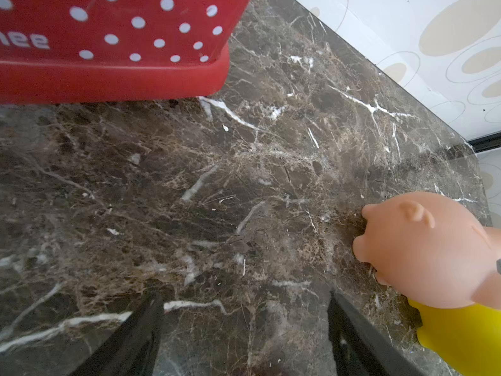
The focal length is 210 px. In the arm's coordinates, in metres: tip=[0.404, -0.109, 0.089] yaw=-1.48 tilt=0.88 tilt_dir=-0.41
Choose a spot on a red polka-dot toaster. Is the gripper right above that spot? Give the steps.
Red polka-dot toaster: at (75, 44)
Going straight down, the gripper lands at: (192, 283)
Gap right in the picture ≈ -0.083 m
Gap up in the picture ≈ 0.114 m
Picture right, in the arm's axes = (cos(yaw), sin(yaw)) = (cos(-1.48), sin(-1.48)) = (0.091, -0.996)
Picture up, in the arm's axes = (-sin(yaw), cos(yaw)) = (0.996, 0.091)
Move = gap right · picture right + gap up · picture up = -0.083 · (0.091, -0.996) + 0.114 · (0.996, 0.091) = (0.106, 0.093) m
Target = tip + move = (0.404, -0.109) + (0.106, 0.093) = (0.510, -0.016) m
Length of the move = √(0.106² + 0.093²) = 0.141 m
Lined up (within 0.02 m)? 0.141 ≥ 0.02, so no
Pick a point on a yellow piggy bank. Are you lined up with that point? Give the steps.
Yellow piggy bank: at (483, 338)
Going straight down, the gripper lands at: (192, 283)
Gap right in the picture ≈ 0.296 m
Gap up in the picture ≈ -0.063 m
Picture right, in the arm's axes = (cos(yaw), sin(yaw)) = (cos(-1.48), sin(-1.48)) = (0.091, -0.996)
Picture up, in the arm's axes = (-sin(yaw), cos(yaw)) = (0.996, 0.091)
Move = gap right · picture right + gap up · picture up = 0.296 · (0.091, -0.996) + (-0.063) · (0.996, 0.091) = (-0.036, -0.301) m
Target = tip + move = (0.404, -0.109) + (-0.036, -0.301) = (0.368, -0.410) m
Length of the move = √((-0.036)² + (-0.301)²) = 0.303 m
Lined up (within 0.02 m)? 0.303 ≥ 0.02, so no
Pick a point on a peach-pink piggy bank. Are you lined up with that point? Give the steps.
Peach-pink piggy bank: at (431, 249)
Going straight down, the gripper lands at: (192, 283)
Gap right in the picture ≈ 0.195 m
Gap up in the picture ≈ 0.022 m
Picture right, in the arm's axes = (cos(yaw), sin(yaw)) = (cos(-1.48), sin(-1.48)) = (0.091, -0.996)
Picture up, in the arm's axes = (-sin(yaw), cos(yaw)) = (0.996, 0.091)
Move = gap right · picture right + gap up · picture up = 0.195 · (0.091, -0.996) + 0.022 · (0.996, 0.091) = (0.040, -0.192) m
Target = tip + move = (0.404, -0.109) + (0.040, -0.192) = (0.444, -0.301) m
Length of the move = √(0.040² + (-0.192)²) = 0.196 m
Lined up (within 0.02 m)? 0.196 ≥ 0.02, so no
